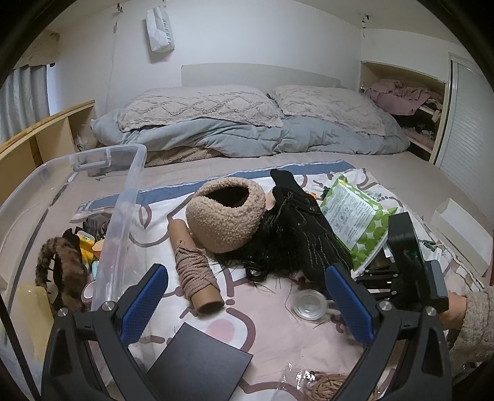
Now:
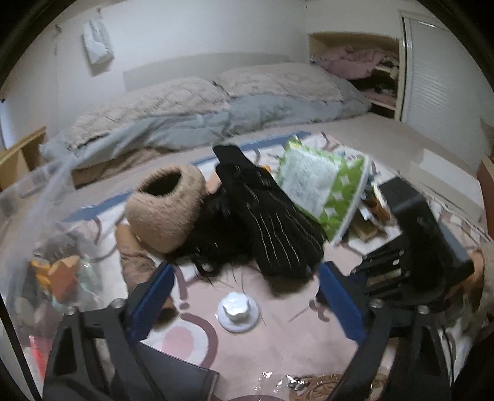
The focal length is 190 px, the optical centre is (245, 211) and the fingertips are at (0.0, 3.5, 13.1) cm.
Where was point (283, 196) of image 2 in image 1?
[325, 223]
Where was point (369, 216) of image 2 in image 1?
[389, 255]
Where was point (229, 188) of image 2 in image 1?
[282, 207]
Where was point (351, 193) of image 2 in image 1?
[380, 235]
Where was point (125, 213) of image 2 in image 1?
[183, 210]
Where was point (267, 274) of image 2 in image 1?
[303, 287]
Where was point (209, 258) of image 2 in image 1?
[261, 265]
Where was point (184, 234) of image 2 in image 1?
[242, 242]
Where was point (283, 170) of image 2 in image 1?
[329, 201]
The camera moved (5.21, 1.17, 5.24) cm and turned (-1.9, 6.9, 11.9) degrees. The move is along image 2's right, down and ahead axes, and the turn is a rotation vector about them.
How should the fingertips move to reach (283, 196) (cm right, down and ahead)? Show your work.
Same point in image 1: (325, 223)
Lens distortion: too large to triangulate
Depth by eye: about 31.0 cm
Right of the camera: about 6.4 cm
Down from the camera: about -2.5 cm
From the fingertips = (right, down, depth) - fingertips = (6.4, -2.5, 31.0) - (0.0, 3.5, 13.1) = (6.4, -6.0, 17.9) cm
Between the fingers? no
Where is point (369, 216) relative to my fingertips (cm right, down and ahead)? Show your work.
Same point in image 1: (389, 255)
Lens distortion: too large to triangulate
Depth by eye: about 24.2 cm
Right of the camera: about 18.7 cm
Down from the camera: about 0.8 cm
From the fingertips = (right, down, depth) - fingertips = (18.7, 0.8, 24.2) - (0.0, 3.5, 13.1) = (18.7, -2.7, 11.1) cm
Between the fingers? no
